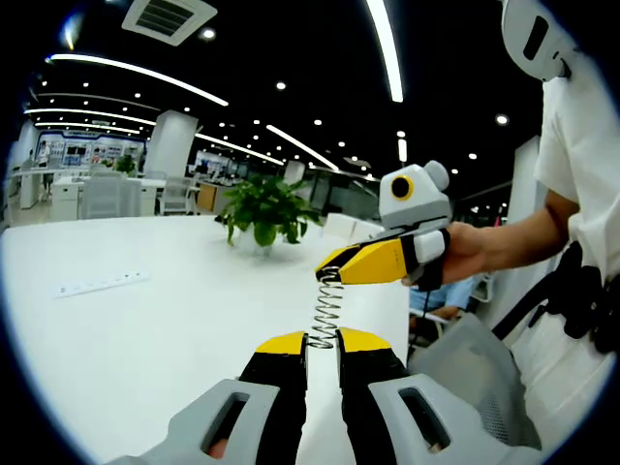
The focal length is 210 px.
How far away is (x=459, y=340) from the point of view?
0.258 meters

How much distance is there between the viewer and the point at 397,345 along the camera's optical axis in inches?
15.41

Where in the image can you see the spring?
(326, 310)

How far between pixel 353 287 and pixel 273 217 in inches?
13.91

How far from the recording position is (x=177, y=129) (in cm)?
388.2

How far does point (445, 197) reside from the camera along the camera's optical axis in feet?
0.610

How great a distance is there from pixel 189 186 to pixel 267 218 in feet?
8.632

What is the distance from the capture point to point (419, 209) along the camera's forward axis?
0.643 ft

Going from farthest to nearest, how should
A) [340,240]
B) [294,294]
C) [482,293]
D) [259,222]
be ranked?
[482,293] → [340,240] → [259,222] → [294,294]

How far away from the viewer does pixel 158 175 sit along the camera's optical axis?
2.988 metres

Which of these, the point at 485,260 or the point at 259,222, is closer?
the point at 485,260

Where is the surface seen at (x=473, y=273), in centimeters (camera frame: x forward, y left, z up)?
(20.3, -19.8, -4.7)

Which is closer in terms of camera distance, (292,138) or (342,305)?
(342,305)

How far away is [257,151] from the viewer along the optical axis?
5723 mm

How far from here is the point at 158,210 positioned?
88.81 inches

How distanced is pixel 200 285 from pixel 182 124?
5.695m

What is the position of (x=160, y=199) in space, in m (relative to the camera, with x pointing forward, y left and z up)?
(2.180, 2.156, 0.515)

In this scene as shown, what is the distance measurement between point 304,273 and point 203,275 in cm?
33.7
